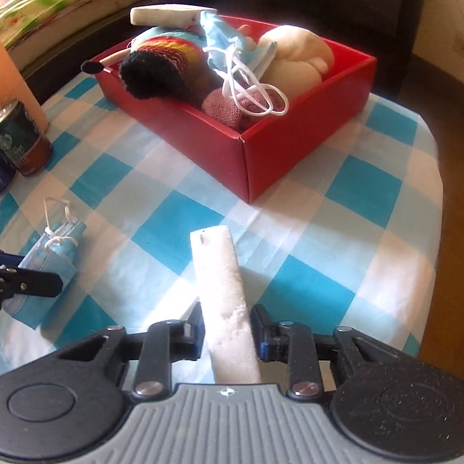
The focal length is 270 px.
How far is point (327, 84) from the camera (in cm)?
15.4
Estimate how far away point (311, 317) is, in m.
0.16
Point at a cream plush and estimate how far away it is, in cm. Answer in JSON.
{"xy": [295, 56], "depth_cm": 16.4}
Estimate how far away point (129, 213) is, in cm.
21.0
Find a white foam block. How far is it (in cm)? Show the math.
Position in the image: (221, 292)
Edges: (202, 311), (246, 302)
Size in pixels = √((246 - 202)² + (311 - 302)²) = 45 px
Real size ≈ 1.8 cm
Distance from the camera = focal length × real size / size in pixels = 270 × 1.8 / 45 = 10.8 cm
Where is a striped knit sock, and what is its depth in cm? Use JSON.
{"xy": [167, 71], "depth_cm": 14.2}
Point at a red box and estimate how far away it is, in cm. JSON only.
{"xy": [261, 157], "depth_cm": 16.1}
